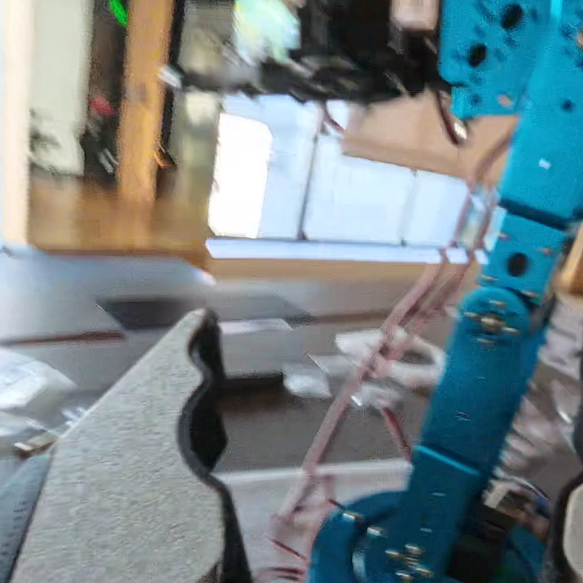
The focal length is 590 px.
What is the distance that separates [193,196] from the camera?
3.731 m

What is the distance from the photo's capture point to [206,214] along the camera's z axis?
3701mm

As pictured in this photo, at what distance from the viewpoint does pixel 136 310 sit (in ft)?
2.390

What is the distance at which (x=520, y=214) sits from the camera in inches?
7.24

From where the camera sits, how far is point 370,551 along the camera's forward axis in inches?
9.54

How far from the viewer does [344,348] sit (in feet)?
2.300

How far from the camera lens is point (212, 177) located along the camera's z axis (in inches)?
148.05
